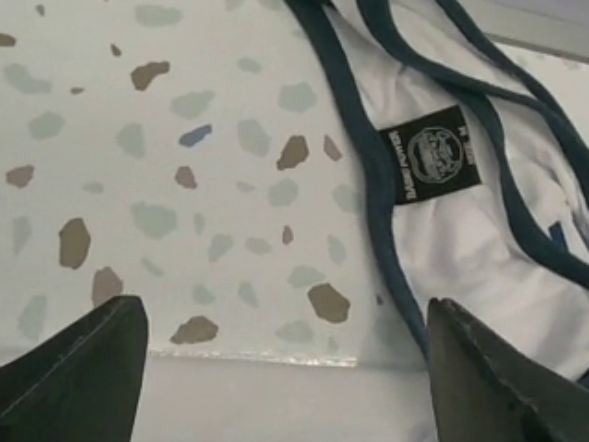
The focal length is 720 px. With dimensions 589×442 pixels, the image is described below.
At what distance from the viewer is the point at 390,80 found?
0.36 meters

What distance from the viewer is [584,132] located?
0.40m

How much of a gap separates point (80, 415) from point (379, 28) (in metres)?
0.27

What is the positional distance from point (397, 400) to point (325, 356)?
4.0 cm

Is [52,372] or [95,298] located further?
[95,298]

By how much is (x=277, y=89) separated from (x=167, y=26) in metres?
0.06

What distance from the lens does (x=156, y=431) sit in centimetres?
28.8

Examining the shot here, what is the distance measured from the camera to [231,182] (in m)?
0.32

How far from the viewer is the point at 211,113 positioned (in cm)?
32.4

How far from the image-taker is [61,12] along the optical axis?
309mm

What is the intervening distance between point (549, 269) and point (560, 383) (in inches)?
10.63

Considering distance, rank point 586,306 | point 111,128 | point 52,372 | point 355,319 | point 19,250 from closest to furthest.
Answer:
point 52,372 → point 19,250 → point 111,128 → point 355,319 → point 586,306

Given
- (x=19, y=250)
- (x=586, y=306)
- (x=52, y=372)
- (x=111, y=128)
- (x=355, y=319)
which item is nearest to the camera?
(x=52, y=372)

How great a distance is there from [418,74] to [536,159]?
0.08 m

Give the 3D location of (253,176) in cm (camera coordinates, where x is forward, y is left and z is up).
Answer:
(32.4, 1.8, 2.0)

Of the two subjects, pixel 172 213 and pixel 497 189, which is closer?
pixel 172 213

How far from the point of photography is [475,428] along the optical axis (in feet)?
0.35

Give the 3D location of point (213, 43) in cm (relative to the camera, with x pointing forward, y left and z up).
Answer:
(33.1, 3.7, 8.2)

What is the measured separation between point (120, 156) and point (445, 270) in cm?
16.1

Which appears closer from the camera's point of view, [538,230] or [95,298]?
[95,298]

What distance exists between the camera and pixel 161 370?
294mm

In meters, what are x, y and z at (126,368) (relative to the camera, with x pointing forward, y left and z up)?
(0.135, 0.031, -0.027)

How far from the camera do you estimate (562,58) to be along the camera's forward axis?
0.41m
